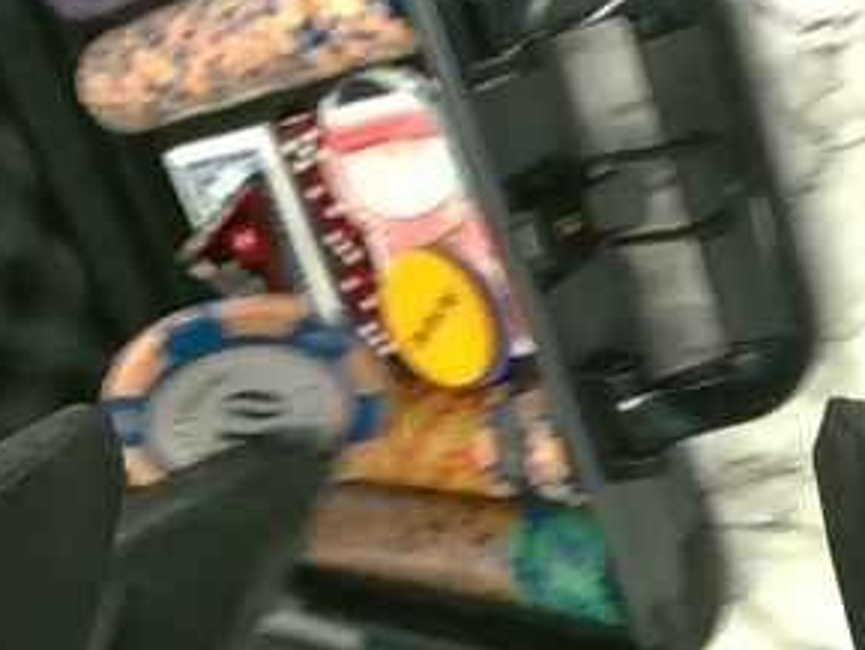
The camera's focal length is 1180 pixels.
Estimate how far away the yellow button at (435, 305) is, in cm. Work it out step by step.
Physical size ≈ 4.8 cm
Edges: (411, 253), (472, 387)
Size in pixels = √((472 − 411)² + (387 − 253)²) = 147 px
Distance = focal length × physical size / size in pixels = 1180 × 4.8 / 147 = 38.5 cm
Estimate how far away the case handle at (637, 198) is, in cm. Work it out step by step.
Physical size ≈ 5.9 cm
Edges: (563, 222), (771, 156)
Size in pixels = √((771 − 563)² + (222 − 156)²) = 218 px
Distance = focal length × physical size / size in pixels = 1180 × 5.9 / 218 = 31.9 cm
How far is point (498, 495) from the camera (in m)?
0.40
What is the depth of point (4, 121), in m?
0.46
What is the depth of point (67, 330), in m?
0.48
